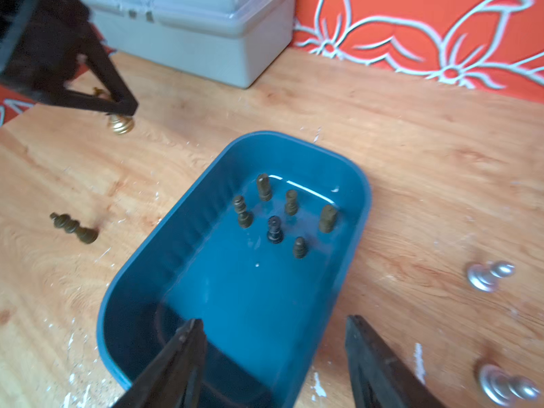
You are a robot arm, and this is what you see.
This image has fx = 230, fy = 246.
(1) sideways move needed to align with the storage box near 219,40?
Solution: left: 0.093 m
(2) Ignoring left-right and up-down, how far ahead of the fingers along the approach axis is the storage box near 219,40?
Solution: roughly 0.372 m
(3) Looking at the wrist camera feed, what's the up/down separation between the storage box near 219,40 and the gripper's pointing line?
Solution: up: 0.136 m
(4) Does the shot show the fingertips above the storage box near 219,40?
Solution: no
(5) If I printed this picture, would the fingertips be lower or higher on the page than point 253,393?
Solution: higher
